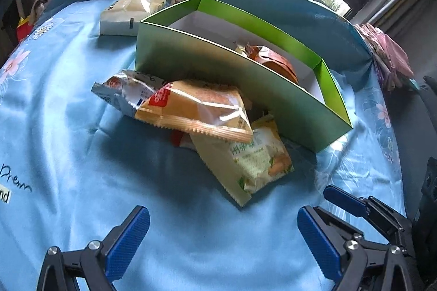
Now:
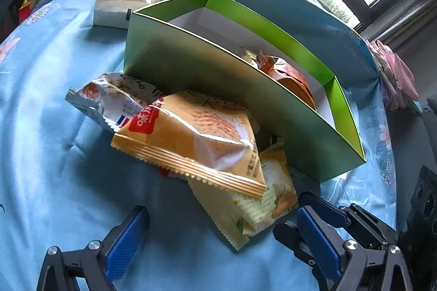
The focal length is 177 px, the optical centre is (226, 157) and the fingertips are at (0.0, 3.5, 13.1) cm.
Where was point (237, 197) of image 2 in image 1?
[236, 156]
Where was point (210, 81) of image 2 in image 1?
[207, 70]
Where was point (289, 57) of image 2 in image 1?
[277, 46]
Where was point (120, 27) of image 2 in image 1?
[124, 34]
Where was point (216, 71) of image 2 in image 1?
[211, 61]
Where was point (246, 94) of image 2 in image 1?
[237, 77]
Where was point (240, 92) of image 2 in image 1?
[232, 76]
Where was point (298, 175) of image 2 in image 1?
[292, 146]
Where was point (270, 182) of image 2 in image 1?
[263, 143]
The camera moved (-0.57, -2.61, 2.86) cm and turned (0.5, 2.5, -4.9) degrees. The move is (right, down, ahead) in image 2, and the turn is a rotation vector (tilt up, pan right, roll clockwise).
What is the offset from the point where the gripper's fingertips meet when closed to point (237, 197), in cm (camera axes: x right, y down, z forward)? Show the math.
Same point in image 1: (236, 156)
Lens distortion: small
Without the rotation = (236, 156) rotated by (-0.5, -2.5, 4.9) degrees = (228, 158)
Shift in y = 158 - 197 = -39 px
Pixels from centre = 158 - 157 = 1 px
Depth = (focal length * move down - pixels from centre * move ahead) / shift = (177 * (-2.61) - 1 * 2.86) / (-39) = (-461.97 - 2.86) / (-39) = -464.83 / (-39) = 11.9 cm
Right of the camera = (x - centre x) * depth / focal length = (237 - 226) * 11.9 / 177 = 0.7 cm
Down from the camera = (y - centre y) * depth / focal length = (197 - 157) * 11.9 / 177 = 2.7 cm
Offset = (right, down, depth) - fingertips = (0.7, 2.7, 11.9) - (0.0, 3.5, 13.1) = (0.7, -0.8, -1.2) cm
If I closed now, would that point be between the fingertips? maybe
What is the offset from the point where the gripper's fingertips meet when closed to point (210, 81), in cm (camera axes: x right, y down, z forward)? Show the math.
Same point in image 1: (207, 70)
Lens distortion: too large to triangulate
Depth ~ 12.7 cm
Right of the camera ~ -1.2 cm
Down from the camera ~ -5.8 cm
Offset = (right, down, depth) - fingertips = (-1.2, -5.8, 12.7) - (0.0, 3.5, 13.1) = (-1.2, -9.3, -0.4) cm
If I closed now, would that point be between the fingertips? no
